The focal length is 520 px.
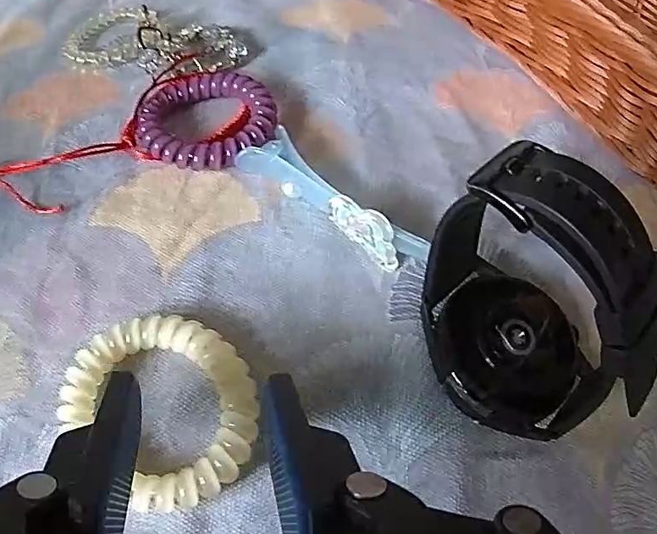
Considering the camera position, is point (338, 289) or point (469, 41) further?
point (469, 41)

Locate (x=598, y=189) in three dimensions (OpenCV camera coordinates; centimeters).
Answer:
(6.0, -1.6, 10.3)

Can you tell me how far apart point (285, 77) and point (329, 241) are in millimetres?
90

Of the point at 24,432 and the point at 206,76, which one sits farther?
the point at 206,76

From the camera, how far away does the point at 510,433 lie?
0.427ft

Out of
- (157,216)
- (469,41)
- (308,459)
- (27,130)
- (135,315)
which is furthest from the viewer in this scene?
(469,41)

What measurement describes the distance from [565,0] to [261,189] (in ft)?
0.442

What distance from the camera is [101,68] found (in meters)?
0.219

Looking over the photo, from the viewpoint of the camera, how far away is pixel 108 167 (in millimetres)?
181

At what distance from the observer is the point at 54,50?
229 millimetres

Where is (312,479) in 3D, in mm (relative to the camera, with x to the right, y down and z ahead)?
(-1, 36, 84)

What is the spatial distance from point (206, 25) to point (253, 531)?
0.230 metres

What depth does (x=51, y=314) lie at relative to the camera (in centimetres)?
14.5

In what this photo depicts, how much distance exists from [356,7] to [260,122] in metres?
0.120

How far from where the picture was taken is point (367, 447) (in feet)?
0.431

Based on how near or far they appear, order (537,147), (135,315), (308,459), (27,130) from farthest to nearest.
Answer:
(27,130), (135,315), (537,147), (308,459)

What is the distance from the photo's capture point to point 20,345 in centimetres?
13.8

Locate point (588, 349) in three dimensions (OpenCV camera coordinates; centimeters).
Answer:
(8.4, 2.6, 15.0)

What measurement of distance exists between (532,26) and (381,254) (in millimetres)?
133

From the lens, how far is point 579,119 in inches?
8.46

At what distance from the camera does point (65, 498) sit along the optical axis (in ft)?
0.226

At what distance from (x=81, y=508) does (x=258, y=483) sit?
0.204 feet

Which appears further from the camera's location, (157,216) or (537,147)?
(157,216)
